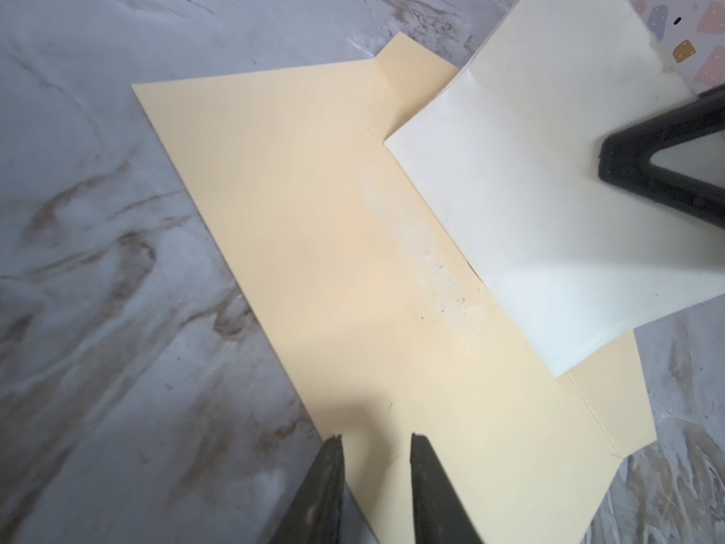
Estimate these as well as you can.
### Tell me the sideways distance I'd have to cover to line up with the tan kraft-paper envelope. [mm]
Best guess: 10 mm right.

### Ignoring left-right and up-down, how far ahead of the fingers along the gripper's pointing direction is the tan kraft-paper envelope? [mm]
Around 34 mm forward.

### How far do you have to raise or lower the gripper, in its own frame, to point straight at the tan kraft-paper envelope? [mm]
Go 13 mm up.

